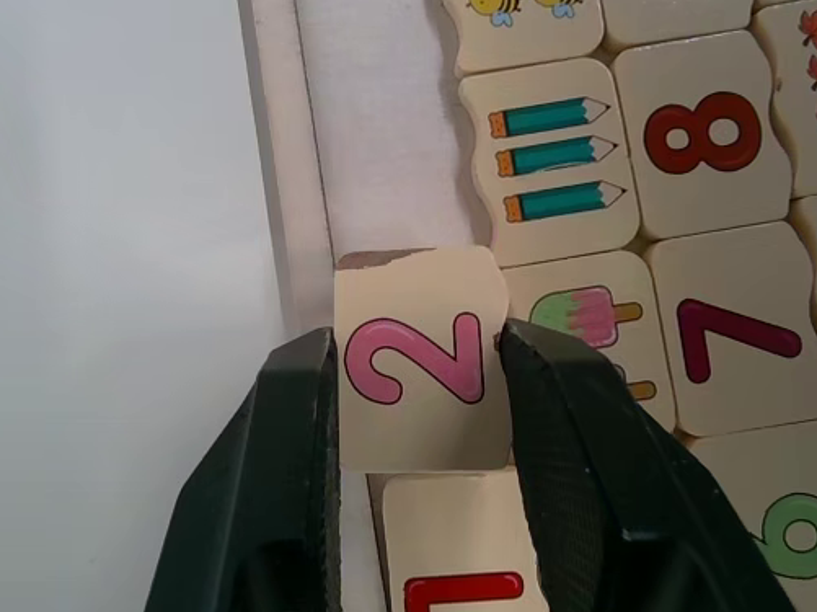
<question>Does the ice-lolly picture tile @ <552, 167> measure wider than 1.8 inches across?
Options: Yes | No</question>
<answer>No</answer>
<question>Depth to the ice-lolly picture tile @ <552, 167>, please.
Options: 2.3 inches | 1.2 inches | 9.0 inches | 4.6 inches</question>
<answer>4.6 inches</answer>
